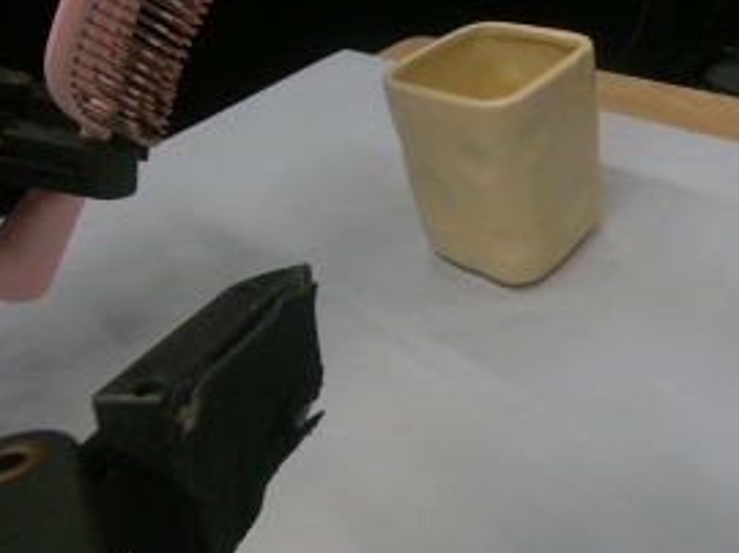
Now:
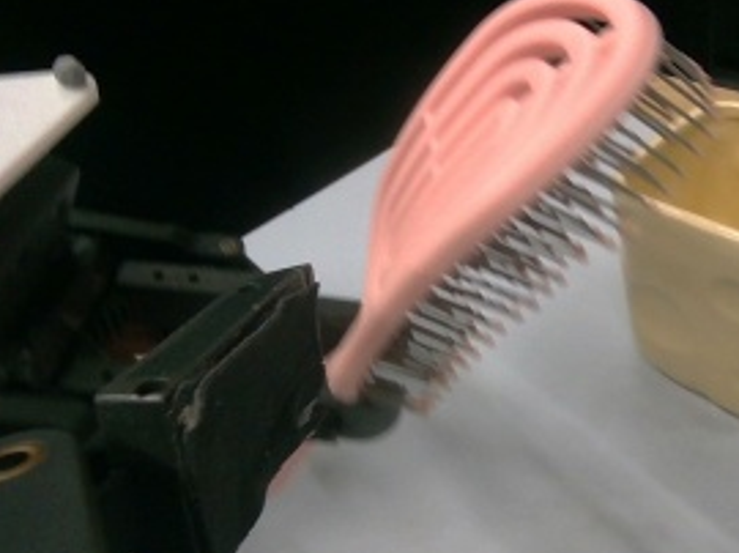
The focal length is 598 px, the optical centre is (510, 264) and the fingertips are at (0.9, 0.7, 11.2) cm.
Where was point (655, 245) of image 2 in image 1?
[415, 126]
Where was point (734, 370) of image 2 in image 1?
[492, 236]
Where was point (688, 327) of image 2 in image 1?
[453, 201]
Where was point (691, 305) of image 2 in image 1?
[450, 178]
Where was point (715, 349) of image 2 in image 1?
[475, 216]
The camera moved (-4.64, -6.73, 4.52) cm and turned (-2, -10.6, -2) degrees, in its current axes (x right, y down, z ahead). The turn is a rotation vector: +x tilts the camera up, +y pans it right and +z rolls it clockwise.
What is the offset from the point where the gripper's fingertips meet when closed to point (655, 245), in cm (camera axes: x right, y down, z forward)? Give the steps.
Match in image 1: (415, 126)
Lens distortion: small
Corrected for the turn = (415, 126) rotated by (2, 10.6, 2) degrees = (531, 104)
Disparity in y = 104 - 245 = -141 px
Pixels from centre = 104 - 264 = -160 px
Depth = (focal length * move down - pixels from centre * move ahead) / disparity = (598 * (-6.73) - (-160) * 4.52) / (-141) = (-4024.54 - (-723.2)) / (-141) = -3301.34 / (-141) = 23.4 cm
Right of the camera = (x - centre x) * depth / focal length = (655 - 510) * 23.4 / 598 = 5.7 cm
Down from the camera = (y - centre y) * depth / focal length = (245 - 264) * 23.4 / 598 = -0.7 cm
Offset = (right, down, depth) - fingertips = (5.7, -0.7, 23.4) - (0.9, 0.7, 11.2) = (4.8, -1.4, 12.2) cm
If I closed now, would that point be between the fingertips? no
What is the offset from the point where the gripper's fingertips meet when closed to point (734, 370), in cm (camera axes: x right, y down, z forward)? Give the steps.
Match in image 1: (492, 236)
Lens distortion: small
Corrected for the turn = (492, 236) rotated by (2, 10.6, 2) degrees = (605, 216)
Disparity in y = 216 - 370 = -154 px
Pixels from centre = 216 - 264 = -48 px
Depth = (focal length * move down - pixels from centre * move ahead) / disparity = (598 * (-6.73) - (-48) * 4.52) / (-154) = (-4024.54 - (-216.96)) / (-154) = -3807.58 / (-154) = 24.7 cm
Right of the camera = (x - centre x) * depth / focal length = (734 - 510) * 24.7 / 598 = 9.3 cm
Down from the camera = (y - centre y) * depth / focal length = (370 - 264) * 24.7 / 598 = 4.4 cm
Offset = (right, down, depth) - fingertips = (9.3, 4.4, 24.7) - (0.9, 0.7, 11.2) = (8.4, 3.7, 13.5) cm
If I closed now, would that point be between the fingertips? no
